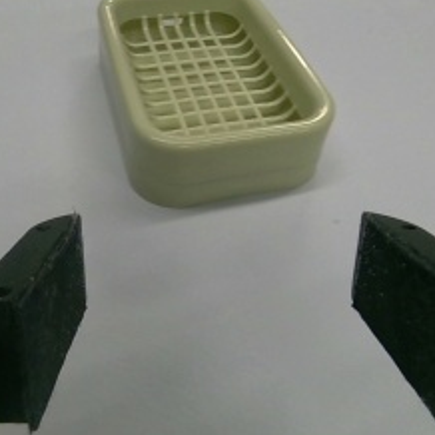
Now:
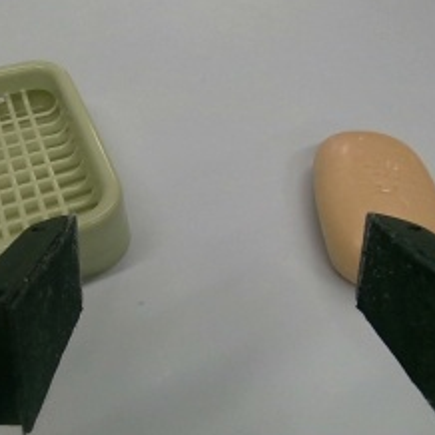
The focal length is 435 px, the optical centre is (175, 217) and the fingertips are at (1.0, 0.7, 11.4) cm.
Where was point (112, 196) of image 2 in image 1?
[321, 109]
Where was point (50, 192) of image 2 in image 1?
[246, 105]
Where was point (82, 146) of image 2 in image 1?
[279, 65]
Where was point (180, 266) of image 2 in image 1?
[370, 194]
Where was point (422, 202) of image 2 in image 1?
out of view
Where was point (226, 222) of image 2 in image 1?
[413, 161]
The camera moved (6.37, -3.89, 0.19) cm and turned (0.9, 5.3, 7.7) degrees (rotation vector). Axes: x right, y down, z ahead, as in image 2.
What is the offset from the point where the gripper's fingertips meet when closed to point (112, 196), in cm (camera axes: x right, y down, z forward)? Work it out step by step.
In image 1: (321, 109)
Lens distortion: small
Without the rotation = (321, 109) rotated by (-0.9, -5.3, -7.7) degrees = (262, 103)
Parallax in x = 262 − 112 = 150 px
Pixels from centre = 262 − 175 = 87 px
Depth = (focal length × move right − pixels from centre × move ahead) / parallax = (435 × 6.37 − 87 × 0.19) / 150 = (2770.95 − 16.53) / 150 = 2754.42 / 150 = 18.4 cm
Right of the camera = (x − centre x) × depth / focal length = (112 − 175) × 18.4 / 435 = -2.7 cm
Down from the camera = (y − centre y) × depth / focal length = (196 − 217) × 18.4 / 435 = -0.9 cm
From the fingertips = (right, down, depth) − fingertips = (-2.7, -0.9, 18.4) − (1.0, 0.7, 11.4) = (-3.7, -1.6, 7.0) cm
Between the fingers? no
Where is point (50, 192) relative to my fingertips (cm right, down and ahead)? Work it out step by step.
In image 1: (246, 105)
Lens distortion: small
Without the rotation = (246, 105) rotated by (-0.9, -5.3, -7.7) degrees = (190, 108)
Parallax in x = 190 − 50 = 140 px
Pixels from centre = 190 − 175 = 15 px
Depth = (focal length × move right − pixels from centre × move ahead) / parallax = (435 × 6.37 − 15 × 0.19) / 140 = (2770.95 − 2.85) / 140 = 2768.1 / 140 = 19.8 cm
Right of the camera = (x − centre x) × depth / focal length = (50 − 175) × 19.8 / 435 = -5.7 cm
Down from the camera = (y − centre y) × depth / focal length = (192 − 217) × 19.8 / 435 = -1.1 cm
From the fingertips = (right, down, depth) − fingertips = (-5.7, -1.1, 19.8) − (1.0, 0.7, 11.4) = (-6.7, -1.8, 8.4) cm
Between the fingers? no
